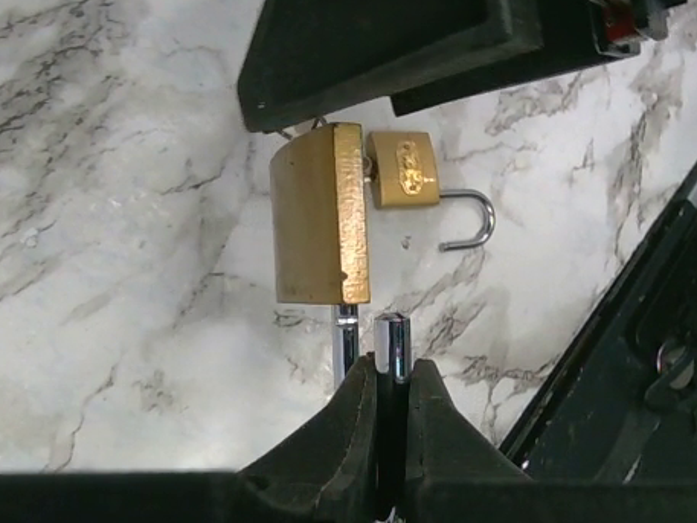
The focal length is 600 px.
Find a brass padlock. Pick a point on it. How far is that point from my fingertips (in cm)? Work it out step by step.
Where the fingertips would meet: pixel (399, 374), depth ≈ 14.9 cm
Brass padlock: pixel (317, 170), depth ≈ 16.7 cm
Ahead = object depth - fingertip depth = 16.7 - 14.9 = 1.8 cm
Right of the fingertips ≈ -2.3 cm
Down from the fingertips ≈ -5.5 cm
Distance = √(ahead² + right² + down²) = √(1.8² + (-2.3)² + (-5.5)²) = 6.2 cm
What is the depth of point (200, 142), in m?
0.256
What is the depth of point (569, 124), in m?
0.349
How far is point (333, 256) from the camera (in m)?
0.163
